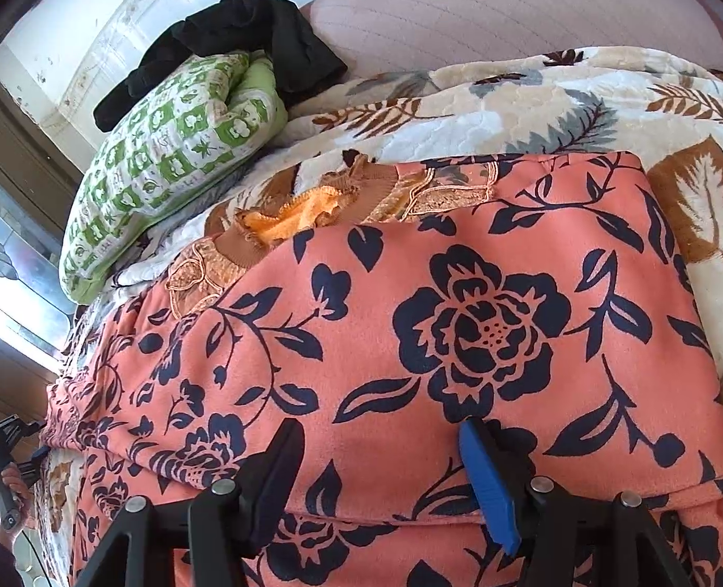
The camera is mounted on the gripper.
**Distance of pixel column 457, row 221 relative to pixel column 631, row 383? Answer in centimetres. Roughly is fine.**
My estimate is 11 centimetres.

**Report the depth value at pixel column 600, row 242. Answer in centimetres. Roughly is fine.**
11 centimetres, roughly.

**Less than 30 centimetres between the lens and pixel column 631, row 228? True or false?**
true

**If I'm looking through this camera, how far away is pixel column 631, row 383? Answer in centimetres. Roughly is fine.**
That's 8 centimetres.

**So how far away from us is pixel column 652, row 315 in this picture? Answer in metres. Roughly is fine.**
0.08 metres.

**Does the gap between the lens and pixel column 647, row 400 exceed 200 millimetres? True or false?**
false

